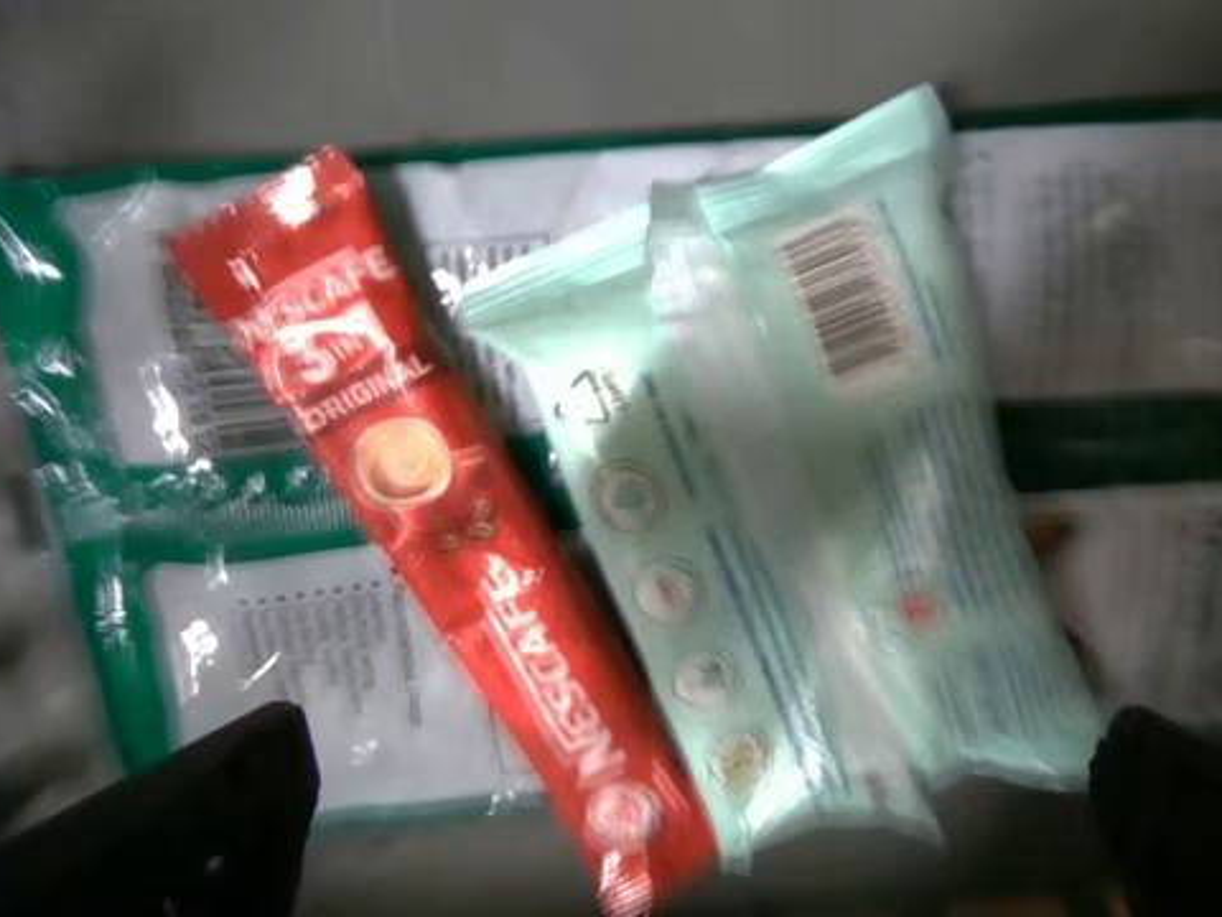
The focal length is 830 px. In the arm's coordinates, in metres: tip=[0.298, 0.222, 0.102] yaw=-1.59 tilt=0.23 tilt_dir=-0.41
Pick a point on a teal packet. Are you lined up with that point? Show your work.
Teal packet: at (752, 520)
Spot straight below the gripper: (662, 557)
Gap right in the image ≈ 0.017 m
Gap up in the image ≈ 0.007 m
Image right, in the arm's axes = (cos(yaw), sin(yaw)) = (cos(-1.59), sin(-1.59)) = (-0.019, -1.000)
Image up, in the arm's axes = (-sin(yaw), cos(yaw)) = (1.000, -0.019)
Move = gap right · image right + gap up · image up = 0.017 · (-0.019, -1.000) + 0.007 · (1.000, -0.019) = (0.007, -0.017) m
Target = tip + move = (0.298, 0.222) + (0.007, -0.017) = (0.305, 0.205) m
Distance to move = √(0.007² + (-0.017)²) = 0.018 m
Lined up (within 0.02 m)? 0.018 < 0.02, so yes
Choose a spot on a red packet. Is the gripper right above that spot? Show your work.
Red packet: at (288, 266)
Spot straight below the gripper: (662, 557)
Gap right in the image ≈ -0.067 m
Gap up in the image ≈ 0.053 m
Image right, in the arm's axes = (cos(yaw), sin(yaw)) = (cos(-1.59), sin(-1.59)) = (-0.019, -1.000)
Image up, in the arm's axes = (-sin(yaw), cos(yaw)) = (1.000, -0.019)
Move = gap right · image right + gap up · image up = -0.067 · (-0.019, -1.000) + 0.053 · (1.000, -0.019) = (0.054, 0.066) m
Target = tip + move = (0.298, 0.222) + (0.054, 0.066) = (0.352, 0.288) m
Distance to move = √(0.054² + 0.066²) = 0.085 m
Lined up (within 0.02 m)? 0.085 ≥ 0.02, so no
